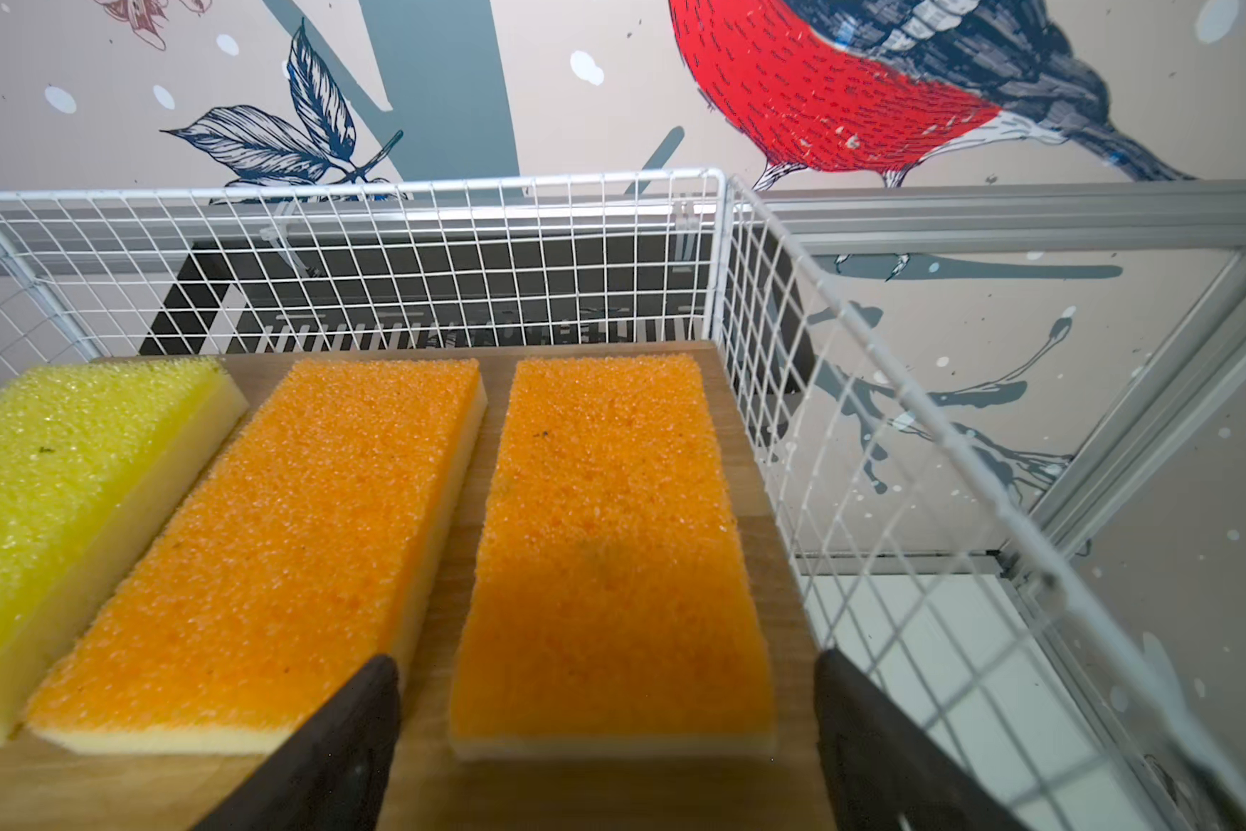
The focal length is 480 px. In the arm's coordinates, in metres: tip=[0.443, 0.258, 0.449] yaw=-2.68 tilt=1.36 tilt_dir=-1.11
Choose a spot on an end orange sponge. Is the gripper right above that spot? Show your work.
End orange sponge: pixel (612, 557)
Where the gripper would land: (600, 690)
Gap right in the image ~ 0.003 m
Gap up in the image ~ 0.029 m
Image right, in the arm's axes = (cos(yaw), sin(yaw)) = (cos(-2.68), sin(-2.68)) = (-0.895, -0.445)
Image up, in the arm's axes = (-sin(yaw), cos(yaw)) = (0.445, -0.895)
Move = gap right * image right + gap up * image up = 0.003 * (-0.895, -0.445) + 0.029 * (0.445, -0.895) = (0.010, -0.027) m
Target = tip + move = (0.443, 0.258) + (0.010, -0.027) = (0.453, 0.231) m
Distance to move = sqrt(0.010**2 + (-0.027)**2) = 0.029 m
Lined up (within 0.02 m)? 0.029 >= 0.02, so no
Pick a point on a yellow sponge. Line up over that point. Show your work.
Yellow sponge: pixel (50, 482)
Where the gripper would land: (600, 690)
Gap right in the image ~ -0.159 m
Gap up in the image ~ 0.053 m
Image right, in the arm's axes = (cos(yaw), sin(yaw)) = (cos(-2.68), sin(-2.68)) = (-0.895, -0.445)
Image up, in the arm's axes = (-sin(yaw), cos(yaw)) = (0.445, -0.895)
Move = gap right * image right + gap up * image up = -0.159 * (-0.895, -0.445) + 0.053 * (0.445, -0.895) = (0.166, 0.023) m
Target = tip + move = (0.443, 0.258) + (0.166, 0.023) = (0.609, 0.281) m
Distance to move = sqrt(0.166**2 + 0.023**2) = 0.168 m
Lined up already (within 0.02 m)? 0.168 >= 0.02, so no
